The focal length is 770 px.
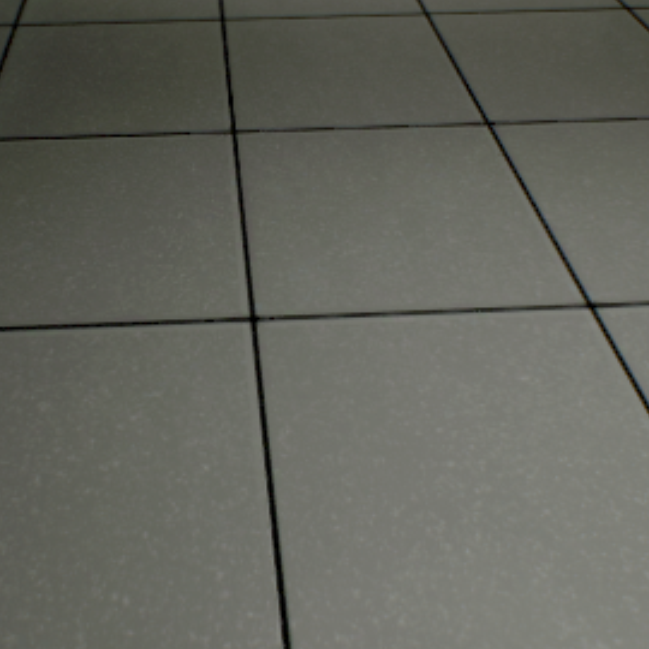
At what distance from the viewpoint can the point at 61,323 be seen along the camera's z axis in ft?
3.56

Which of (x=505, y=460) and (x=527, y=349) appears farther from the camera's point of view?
(x=527, y=349)

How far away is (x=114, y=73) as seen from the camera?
5.20 feet

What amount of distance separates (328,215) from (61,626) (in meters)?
0.76

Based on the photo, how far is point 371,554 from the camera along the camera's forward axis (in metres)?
0.90

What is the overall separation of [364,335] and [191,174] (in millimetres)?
472

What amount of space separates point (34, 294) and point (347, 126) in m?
0.70

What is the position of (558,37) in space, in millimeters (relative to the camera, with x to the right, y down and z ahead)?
(537, -677, 1822)

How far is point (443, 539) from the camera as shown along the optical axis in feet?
3.02

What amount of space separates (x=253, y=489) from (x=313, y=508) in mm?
74

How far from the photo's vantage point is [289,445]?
38.8 inches

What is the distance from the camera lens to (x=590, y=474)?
1.00m

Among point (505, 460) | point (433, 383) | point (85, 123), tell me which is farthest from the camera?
point (85, 123)

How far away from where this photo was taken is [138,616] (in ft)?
2.70

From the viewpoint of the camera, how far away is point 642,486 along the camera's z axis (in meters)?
1.00

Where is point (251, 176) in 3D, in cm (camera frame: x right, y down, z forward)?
(-14, -27, 136)

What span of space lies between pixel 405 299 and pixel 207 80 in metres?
0.73

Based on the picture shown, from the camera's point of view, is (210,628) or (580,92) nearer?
(210,628)

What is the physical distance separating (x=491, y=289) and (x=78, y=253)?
0.65 m

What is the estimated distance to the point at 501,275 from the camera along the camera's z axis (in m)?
1.24

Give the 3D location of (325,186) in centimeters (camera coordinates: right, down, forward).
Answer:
(0, -25, 136)

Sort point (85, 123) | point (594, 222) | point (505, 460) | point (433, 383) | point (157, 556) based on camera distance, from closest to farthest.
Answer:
1. point (157, 556)
2. point (505, 460)
3. point (433, 383)
4. point (594, 222)
5. point (85, 123)

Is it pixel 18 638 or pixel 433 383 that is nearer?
pixel 18 638
